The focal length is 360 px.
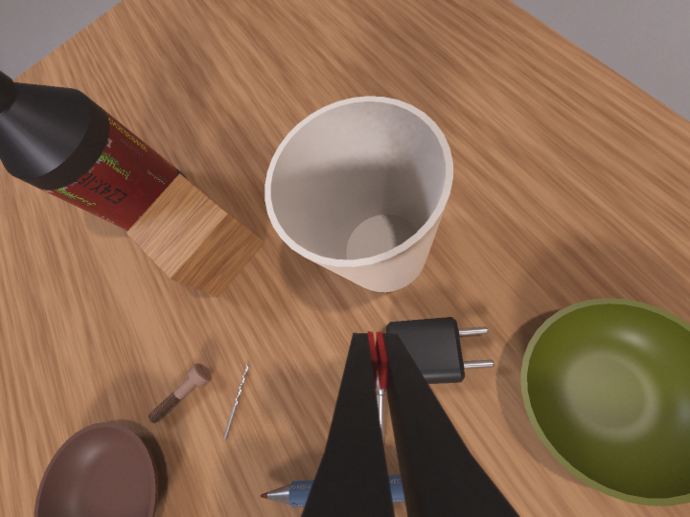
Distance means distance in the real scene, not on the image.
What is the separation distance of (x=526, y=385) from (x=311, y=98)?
0.888 feet

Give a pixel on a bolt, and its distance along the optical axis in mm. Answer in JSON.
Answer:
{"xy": [195, 377], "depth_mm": 242}

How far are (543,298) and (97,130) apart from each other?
296 mm

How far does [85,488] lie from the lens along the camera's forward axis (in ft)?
0.81

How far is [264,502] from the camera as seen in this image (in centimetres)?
22.2

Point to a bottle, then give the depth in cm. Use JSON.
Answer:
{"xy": [79, 152], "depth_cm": 21.8}

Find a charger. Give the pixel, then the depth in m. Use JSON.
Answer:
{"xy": [438, 348], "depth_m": 0.209}

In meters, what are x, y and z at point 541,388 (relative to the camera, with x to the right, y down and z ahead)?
(0.109, 0.072, 0.199)

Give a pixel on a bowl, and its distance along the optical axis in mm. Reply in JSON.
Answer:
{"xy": [614, 397], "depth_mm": 193}

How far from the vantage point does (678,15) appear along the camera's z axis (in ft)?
4.18

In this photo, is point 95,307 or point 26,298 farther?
point 26,298

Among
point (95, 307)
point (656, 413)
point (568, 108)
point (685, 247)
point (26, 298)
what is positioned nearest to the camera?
point (656, 413)

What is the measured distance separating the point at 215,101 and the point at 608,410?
379 millimetres

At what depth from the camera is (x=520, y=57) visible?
27.6 cm

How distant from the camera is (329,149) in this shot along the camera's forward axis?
0.635 ft

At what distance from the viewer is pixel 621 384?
195mm

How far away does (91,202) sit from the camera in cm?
24.8

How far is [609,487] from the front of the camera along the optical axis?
165 millimetres

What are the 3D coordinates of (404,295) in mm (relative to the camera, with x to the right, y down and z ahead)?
(40, 25, 241)

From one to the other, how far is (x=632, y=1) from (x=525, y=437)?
5.990 ft

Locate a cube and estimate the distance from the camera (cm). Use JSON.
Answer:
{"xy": [194, 238], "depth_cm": 22.9}

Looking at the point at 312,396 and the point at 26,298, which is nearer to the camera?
the point at 312,396

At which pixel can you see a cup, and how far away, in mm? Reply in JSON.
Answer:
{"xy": [361, 190], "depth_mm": 231}
